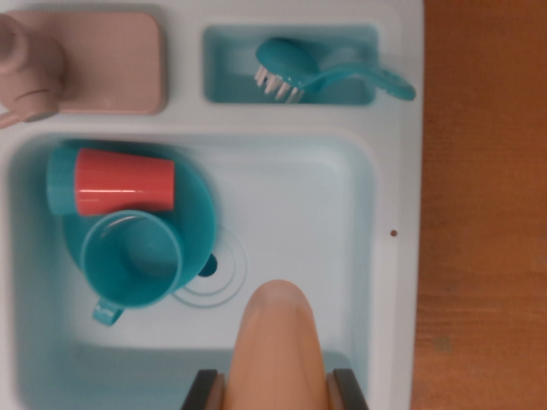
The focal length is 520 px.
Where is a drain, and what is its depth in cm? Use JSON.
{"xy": [220, 278], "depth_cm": 35.2}
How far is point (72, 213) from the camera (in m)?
0.31
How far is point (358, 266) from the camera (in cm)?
32.4
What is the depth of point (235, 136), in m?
0.29
